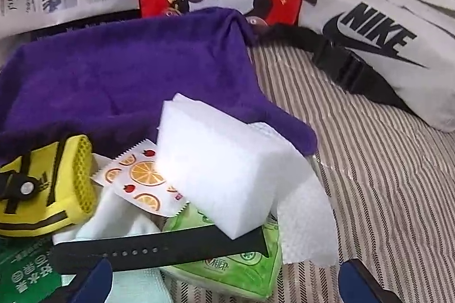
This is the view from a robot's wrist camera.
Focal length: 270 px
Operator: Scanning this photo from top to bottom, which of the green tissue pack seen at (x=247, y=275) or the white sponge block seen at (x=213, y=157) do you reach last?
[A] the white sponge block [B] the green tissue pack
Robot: B
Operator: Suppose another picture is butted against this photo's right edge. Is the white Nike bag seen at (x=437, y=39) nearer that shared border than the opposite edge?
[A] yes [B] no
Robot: A
